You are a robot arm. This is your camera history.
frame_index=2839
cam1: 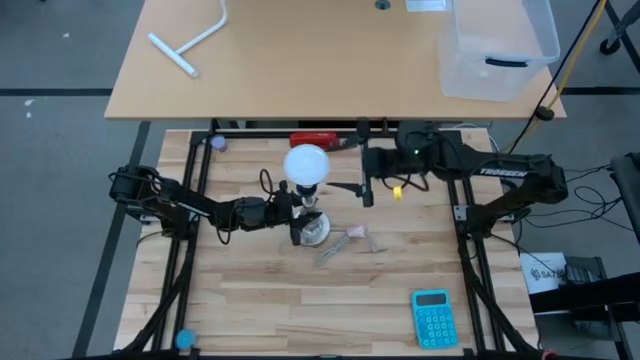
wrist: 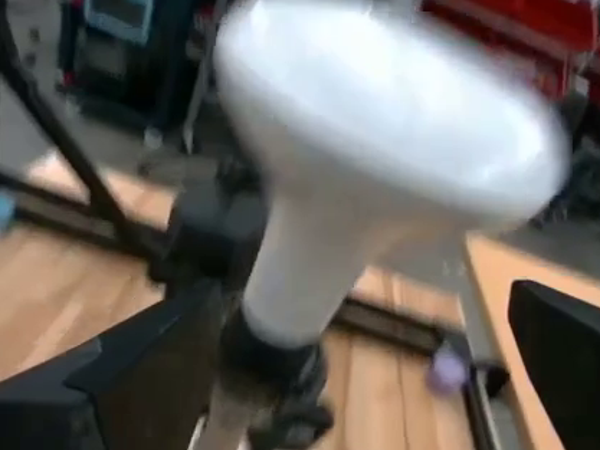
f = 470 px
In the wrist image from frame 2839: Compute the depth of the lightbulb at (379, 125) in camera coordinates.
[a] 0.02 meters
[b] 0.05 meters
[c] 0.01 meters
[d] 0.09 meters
d
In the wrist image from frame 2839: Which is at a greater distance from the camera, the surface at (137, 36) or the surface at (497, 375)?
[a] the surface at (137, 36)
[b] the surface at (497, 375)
a
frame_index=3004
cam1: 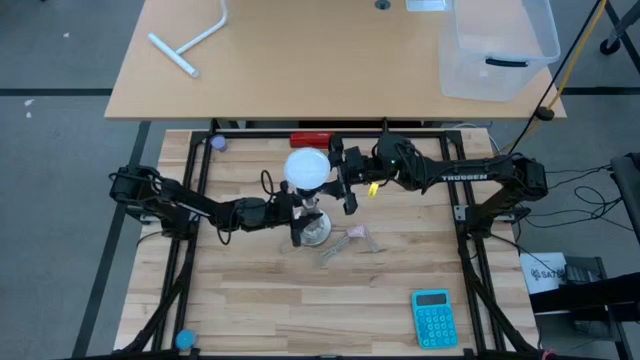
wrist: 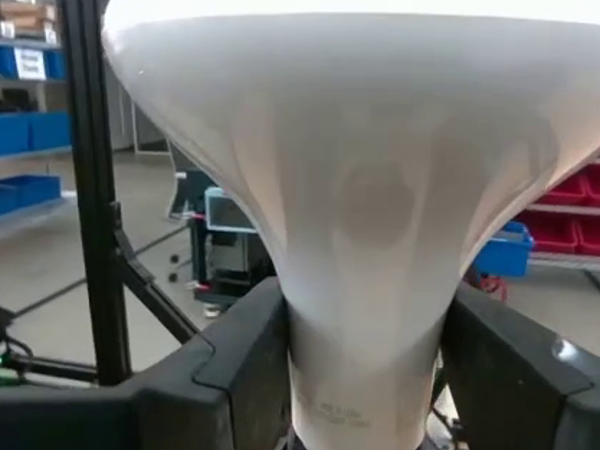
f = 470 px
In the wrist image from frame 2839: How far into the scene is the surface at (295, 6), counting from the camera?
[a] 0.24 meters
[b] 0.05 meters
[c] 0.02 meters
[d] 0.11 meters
d
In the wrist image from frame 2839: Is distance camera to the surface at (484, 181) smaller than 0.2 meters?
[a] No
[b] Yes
b
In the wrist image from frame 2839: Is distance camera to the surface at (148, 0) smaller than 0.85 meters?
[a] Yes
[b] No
b
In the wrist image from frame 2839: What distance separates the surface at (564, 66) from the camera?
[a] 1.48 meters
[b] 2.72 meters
b
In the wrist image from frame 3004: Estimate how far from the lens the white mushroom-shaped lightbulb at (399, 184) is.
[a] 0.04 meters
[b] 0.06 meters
b
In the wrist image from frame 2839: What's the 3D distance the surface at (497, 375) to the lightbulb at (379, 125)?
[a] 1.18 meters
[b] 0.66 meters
b
